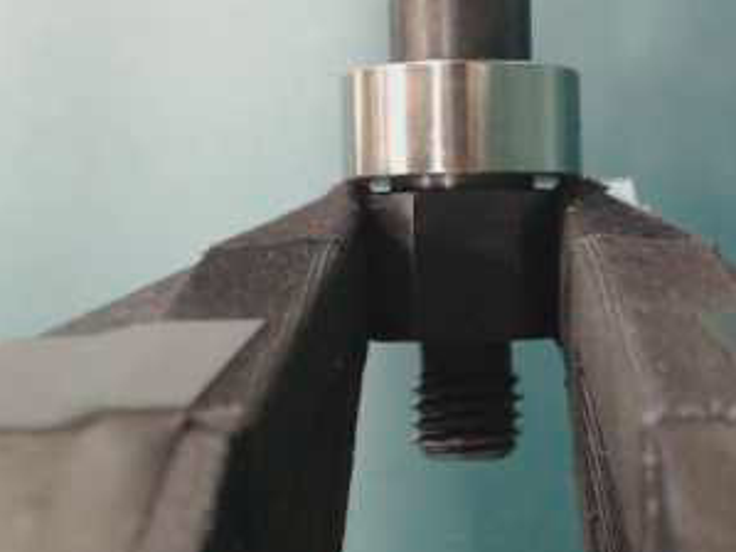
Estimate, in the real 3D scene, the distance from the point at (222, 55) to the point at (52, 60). 2.7 centimeters.
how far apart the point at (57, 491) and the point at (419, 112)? 8.5 centimeters.
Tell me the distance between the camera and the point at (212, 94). 24.7 centimeters.
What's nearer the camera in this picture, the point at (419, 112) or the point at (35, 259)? The point at (419, 112).
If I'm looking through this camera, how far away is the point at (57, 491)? 7.6 centimeters.
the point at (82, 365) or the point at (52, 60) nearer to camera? The point at (82, 365).
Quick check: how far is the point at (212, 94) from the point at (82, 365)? 15.6 centimeters.
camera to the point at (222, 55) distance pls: 25.0 centimeters.
